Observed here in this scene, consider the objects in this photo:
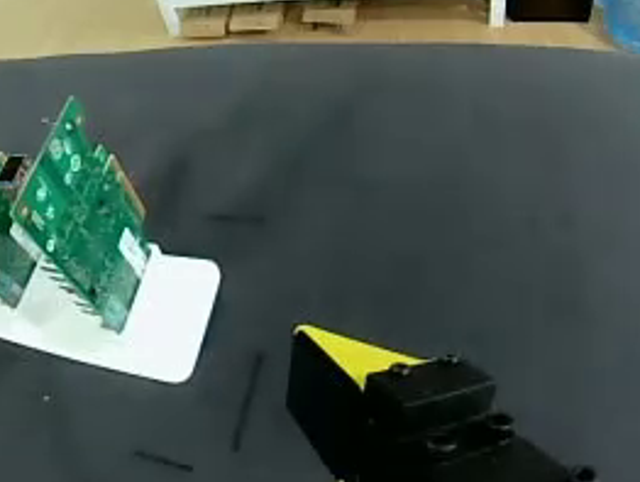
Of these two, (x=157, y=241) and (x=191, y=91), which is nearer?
(x=157, y=241)

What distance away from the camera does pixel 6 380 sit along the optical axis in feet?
0.911

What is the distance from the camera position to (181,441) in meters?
0.260

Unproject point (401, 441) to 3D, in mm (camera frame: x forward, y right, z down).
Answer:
(78, 15, 31)

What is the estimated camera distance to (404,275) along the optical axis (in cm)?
30.5

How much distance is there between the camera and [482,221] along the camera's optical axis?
1.041ft

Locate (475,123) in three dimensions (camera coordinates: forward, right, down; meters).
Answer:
(0.358, 0.117, -0.077)

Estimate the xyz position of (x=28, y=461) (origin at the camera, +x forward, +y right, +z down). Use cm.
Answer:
(25.0, -15.6, 13.8)

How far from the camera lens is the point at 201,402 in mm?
272

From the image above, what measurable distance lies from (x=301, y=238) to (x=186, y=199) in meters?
0.088

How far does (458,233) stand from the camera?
1.035 feet

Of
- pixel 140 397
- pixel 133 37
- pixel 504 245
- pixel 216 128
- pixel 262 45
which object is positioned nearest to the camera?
pixel 140 397

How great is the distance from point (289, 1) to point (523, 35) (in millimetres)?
822

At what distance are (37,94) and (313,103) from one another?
0.271 metres

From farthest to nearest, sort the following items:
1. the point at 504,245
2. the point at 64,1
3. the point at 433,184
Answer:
the point at 64,1
the point at 433,184
the point at 504,245

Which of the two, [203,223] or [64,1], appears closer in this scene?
[203,223]

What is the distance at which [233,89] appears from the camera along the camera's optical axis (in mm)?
402

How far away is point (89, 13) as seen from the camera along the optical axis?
178.7cm

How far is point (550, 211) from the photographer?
0.314m

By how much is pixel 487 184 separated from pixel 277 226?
0.469 ft

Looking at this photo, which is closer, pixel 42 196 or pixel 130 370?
pixel 42 196

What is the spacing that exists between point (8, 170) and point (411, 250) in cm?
22.7
